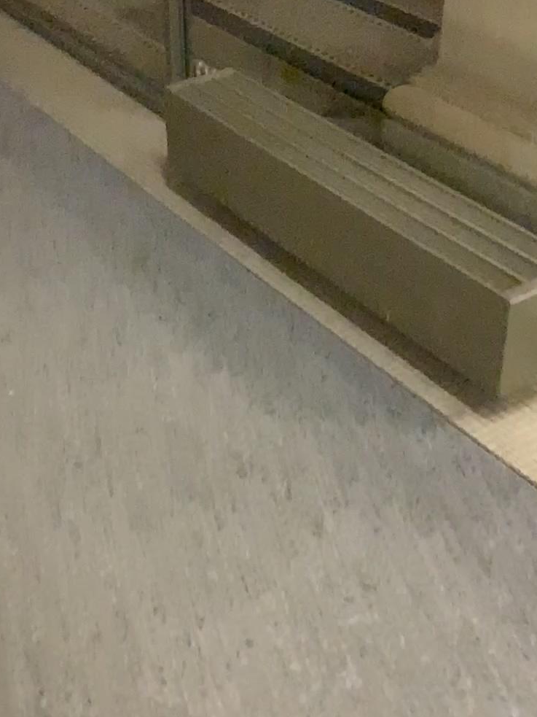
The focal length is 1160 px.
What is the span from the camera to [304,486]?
202 cm

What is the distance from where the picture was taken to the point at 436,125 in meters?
2.93

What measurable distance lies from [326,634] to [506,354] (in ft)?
2.15

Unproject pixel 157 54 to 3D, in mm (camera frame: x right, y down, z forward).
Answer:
(-307, -836, 3203)

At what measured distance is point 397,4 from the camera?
4231mm

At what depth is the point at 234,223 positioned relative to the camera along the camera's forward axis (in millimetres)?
2748

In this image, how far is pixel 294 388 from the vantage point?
226 cm

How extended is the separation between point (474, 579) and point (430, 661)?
192 millimetres

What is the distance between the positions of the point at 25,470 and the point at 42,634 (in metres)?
0.40

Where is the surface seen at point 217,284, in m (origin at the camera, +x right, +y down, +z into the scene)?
(-0.11, -0.16, 2.58)

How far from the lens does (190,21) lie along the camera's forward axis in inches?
155

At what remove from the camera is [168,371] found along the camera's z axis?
90.8 inches

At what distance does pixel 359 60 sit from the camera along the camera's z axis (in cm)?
376

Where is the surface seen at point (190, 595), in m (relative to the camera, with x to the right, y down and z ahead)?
(-0.12, 0.37, 1.80)

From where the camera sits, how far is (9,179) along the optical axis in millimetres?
3016
